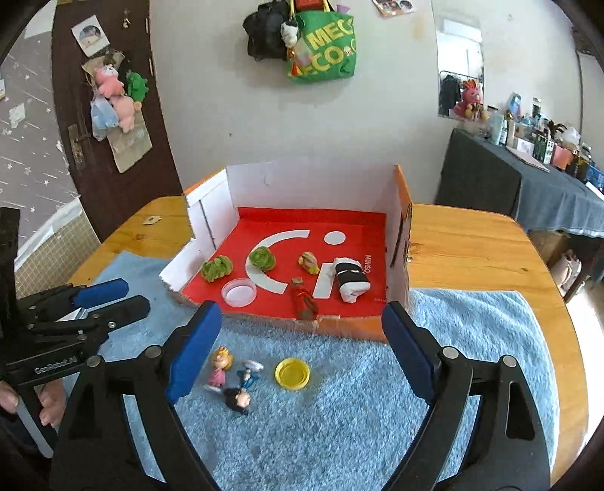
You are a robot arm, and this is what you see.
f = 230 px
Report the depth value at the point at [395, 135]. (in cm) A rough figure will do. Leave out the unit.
101
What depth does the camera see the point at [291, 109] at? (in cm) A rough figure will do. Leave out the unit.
104
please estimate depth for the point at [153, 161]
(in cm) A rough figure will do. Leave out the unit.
118
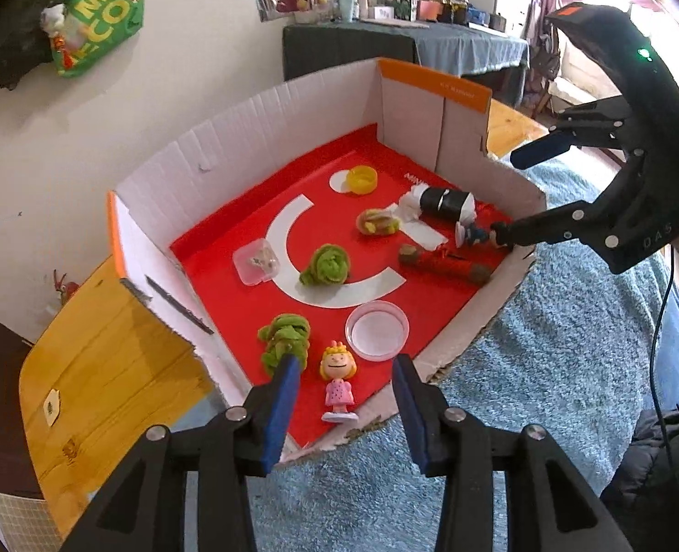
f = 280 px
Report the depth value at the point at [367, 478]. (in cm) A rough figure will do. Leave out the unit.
15
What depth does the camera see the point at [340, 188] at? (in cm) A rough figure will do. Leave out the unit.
28
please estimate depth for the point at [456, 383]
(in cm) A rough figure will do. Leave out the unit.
17
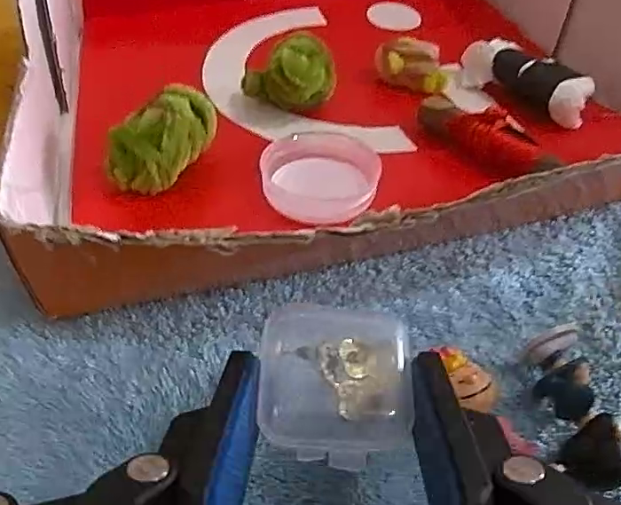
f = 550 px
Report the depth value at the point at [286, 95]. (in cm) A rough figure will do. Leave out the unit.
22
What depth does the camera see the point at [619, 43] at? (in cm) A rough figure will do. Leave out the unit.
24
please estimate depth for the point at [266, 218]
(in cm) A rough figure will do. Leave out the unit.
19
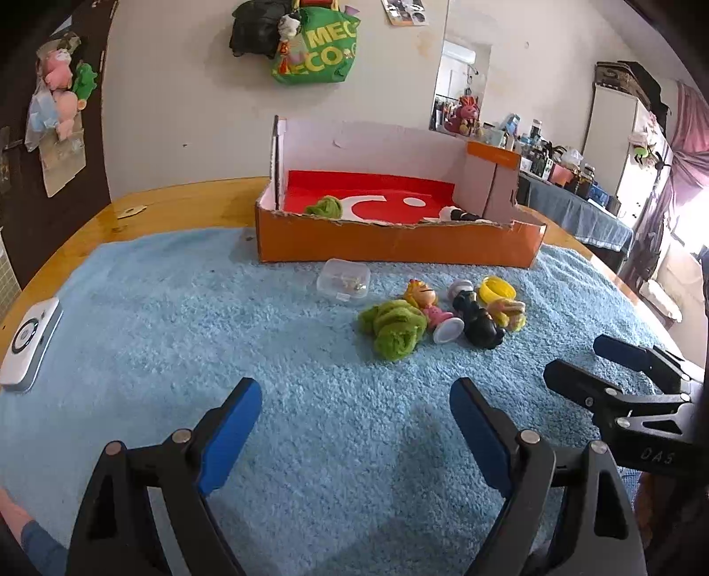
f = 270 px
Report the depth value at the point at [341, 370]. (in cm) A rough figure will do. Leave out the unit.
14
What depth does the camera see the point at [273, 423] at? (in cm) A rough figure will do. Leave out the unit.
11
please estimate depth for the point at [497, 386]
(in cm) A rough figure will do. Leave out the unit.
14
